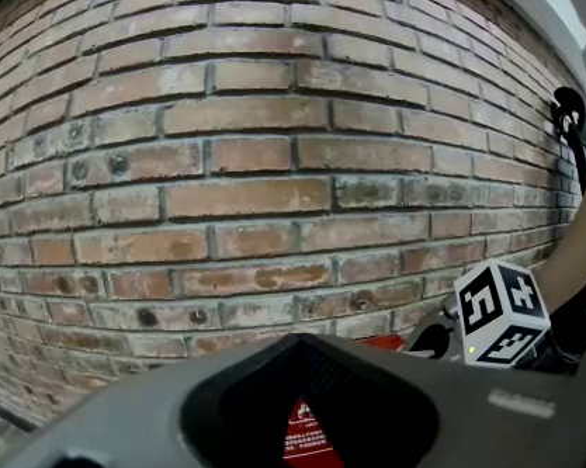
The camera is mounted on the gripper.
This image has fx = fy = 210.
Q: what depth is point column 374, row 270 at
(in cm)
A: 33.7 centimeters.
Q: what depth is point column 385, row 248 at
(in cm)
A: 33.3 centimeters.
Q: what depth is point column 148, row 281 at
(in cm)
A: 28.2 centimeters.
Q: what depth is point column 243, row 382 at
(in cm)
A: 6.2 centimeters.
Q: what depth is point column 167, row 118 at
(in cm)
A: 24.9 centimeters.
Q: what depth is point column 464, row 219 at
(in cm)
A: 35.4 centimeters.
